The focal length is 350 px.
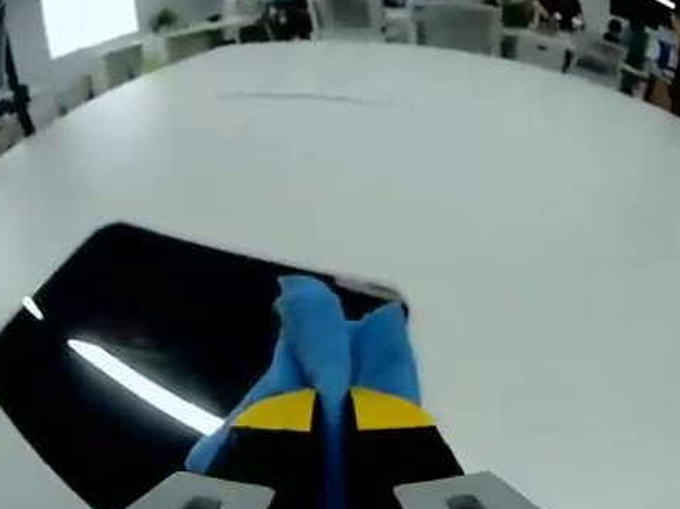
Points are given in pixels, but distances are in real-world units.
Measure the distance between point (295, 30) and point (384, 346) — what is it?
4.164 meters

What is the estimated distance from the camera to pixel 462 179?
26.9cm

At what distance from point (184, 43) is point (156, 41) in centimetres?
33.4

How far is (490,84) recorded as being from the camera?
1.728 ft

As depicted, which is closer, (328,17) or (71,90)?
(328,17)

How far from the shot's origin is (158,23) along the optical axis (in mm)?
3026

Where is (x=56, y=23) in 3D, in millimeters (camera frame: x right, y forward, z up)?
(-3648, 2586, 3000)

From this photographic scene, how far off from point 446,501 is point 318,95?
18.81 inches

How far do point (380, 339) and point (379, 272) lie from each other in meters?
0.068

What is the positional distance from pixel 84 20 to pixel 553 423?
5560 mm

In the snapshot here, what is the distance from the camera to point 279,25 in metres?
3.338

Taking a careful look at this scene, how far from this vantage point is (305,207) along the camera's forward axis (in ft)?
0.789

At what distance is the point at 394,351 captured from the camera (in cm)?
12.6

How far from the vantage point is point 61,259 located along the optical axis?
0.200 meters

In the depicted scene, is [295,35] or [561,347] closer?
[561,347]

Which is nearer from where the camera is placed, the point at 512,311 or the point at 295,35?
the point at 512,311

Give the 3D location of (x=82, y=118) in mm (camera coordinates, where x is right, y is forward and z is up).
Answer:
(-493, 495, 260)

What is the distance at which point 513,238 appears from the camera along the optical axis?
0.212 meters

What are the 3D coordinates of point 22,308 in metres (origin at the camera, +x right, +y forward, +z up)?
(-0.209, 0.156, -0.040)

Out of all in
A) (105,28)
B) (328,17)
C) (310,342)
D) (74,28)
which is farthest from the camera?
(105,28)

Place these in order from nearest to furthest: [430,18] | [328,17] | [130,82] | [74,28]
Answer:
[130,82] < [430,18] < [328,17] < [74,28]

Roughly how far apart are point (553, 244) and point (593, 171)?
6.79 inches

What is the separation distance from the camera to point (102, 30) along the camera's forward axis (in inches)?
127.13
